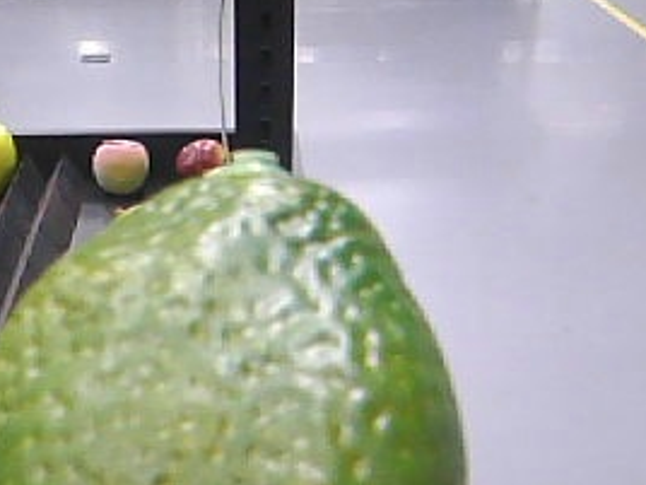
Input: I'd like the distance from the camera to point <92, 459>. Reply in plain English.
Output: The camera is separated from point <92, 459> by 4.0 in.
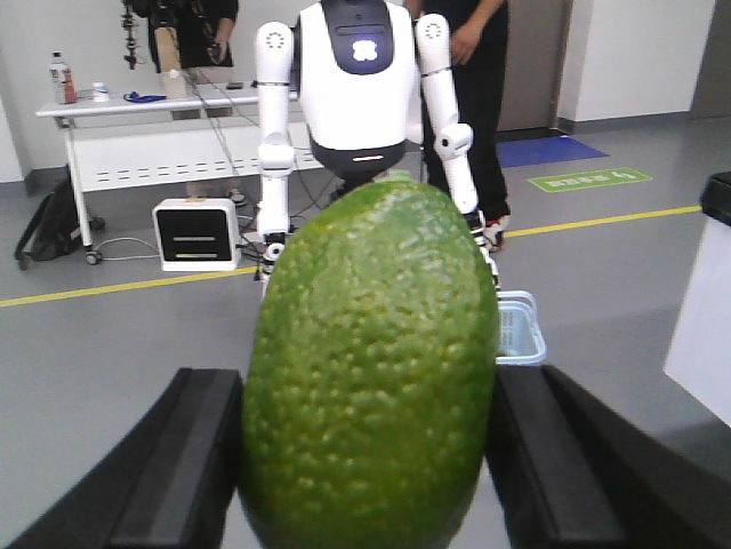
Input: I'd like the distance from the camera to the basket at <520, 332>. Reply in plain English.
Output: The camera is separated from the basket at <520, 332> by 72.7 in.
